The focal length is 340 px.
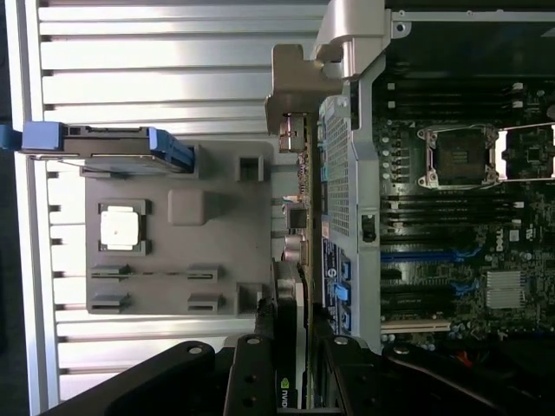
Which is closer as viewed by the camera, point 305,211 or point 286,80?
point 286,80

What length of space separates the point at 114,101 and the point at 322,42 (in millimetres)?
263

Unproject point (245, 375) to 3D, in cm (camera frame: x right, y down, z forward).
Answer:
(-0.8, 4.1, 8.5)

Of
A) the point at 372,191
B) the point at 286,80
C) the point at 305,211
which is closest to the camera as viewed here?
the point at 286,80

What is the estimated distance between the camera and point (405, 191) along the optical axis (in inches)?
15.66

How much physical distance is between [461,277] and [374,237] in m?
0.225

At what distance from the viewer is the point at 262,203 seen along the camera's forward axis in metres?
0.410

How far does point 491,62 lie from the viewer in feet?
1.164

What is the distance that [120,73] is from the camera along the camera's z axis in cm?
40.5

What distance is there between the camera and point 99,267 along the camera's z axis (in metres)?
0.388

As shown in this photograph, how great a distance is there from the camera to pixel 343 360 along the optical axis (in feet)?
0.310

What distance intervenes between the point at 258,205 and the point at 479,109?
0.924ft

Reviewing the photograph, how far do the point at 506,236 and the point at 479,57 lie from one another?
209 mm

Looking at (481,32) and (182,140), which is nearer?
(481,32)

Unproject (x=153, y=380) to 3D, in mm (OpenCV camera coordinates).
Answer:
(-30, 41, 83)

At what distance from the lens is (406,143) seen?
395 millimetres

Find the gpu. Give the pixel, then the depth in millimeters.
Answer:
(293,260), 154 millimeters

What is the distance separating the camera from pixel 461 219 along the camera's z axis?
401mm
